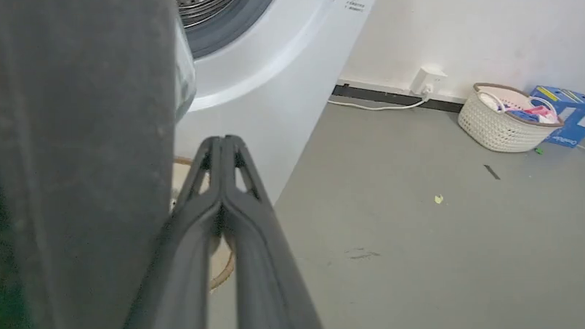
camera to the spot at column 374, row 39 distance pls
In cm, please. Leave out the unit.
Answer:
117
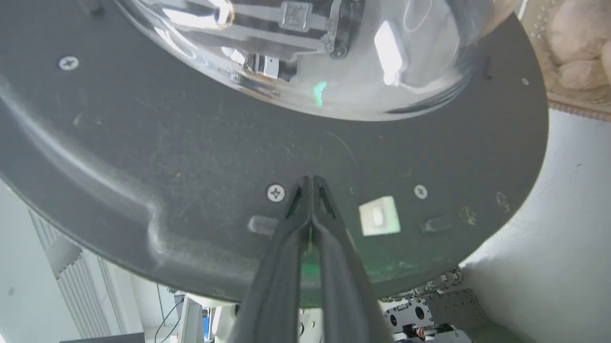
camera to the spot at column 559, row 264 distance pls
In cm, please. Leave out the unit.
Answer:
39
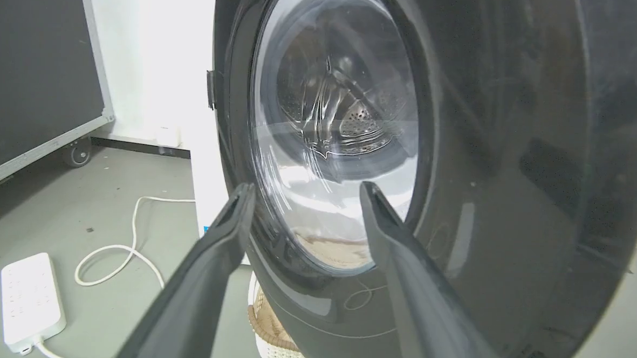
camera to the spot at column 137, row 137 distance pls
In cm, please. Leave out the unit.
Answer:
113
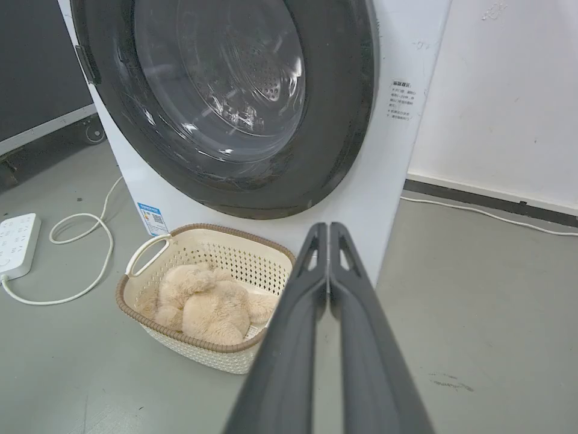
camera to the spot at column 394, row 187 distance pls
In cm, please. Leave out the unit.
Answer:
43
